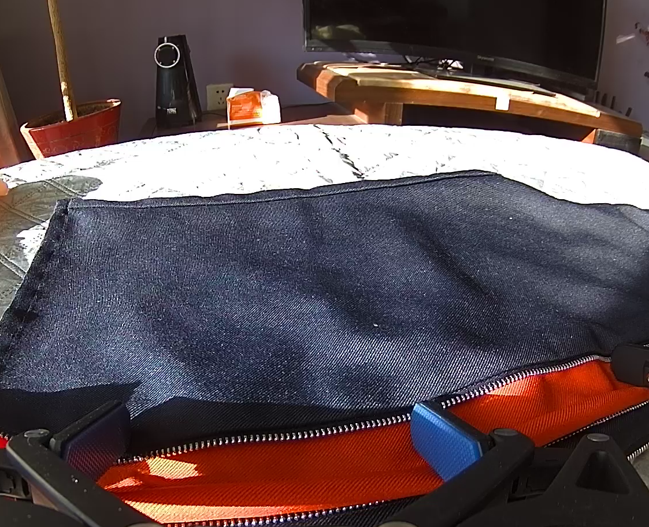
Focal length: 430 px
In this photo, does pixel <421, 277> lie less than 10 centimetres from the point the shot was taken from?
No
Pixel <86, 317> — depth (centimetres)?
About 18.7 centimetres
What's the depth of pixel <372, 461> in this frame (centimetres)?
About 12.9 centimetres
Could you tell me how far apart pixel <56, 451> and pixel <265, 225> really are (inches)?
About 8.1 inches
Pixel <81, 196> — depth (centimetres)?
About 33.4 centimetres
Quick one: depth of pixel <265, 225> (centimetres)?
About 27.1 centimetres
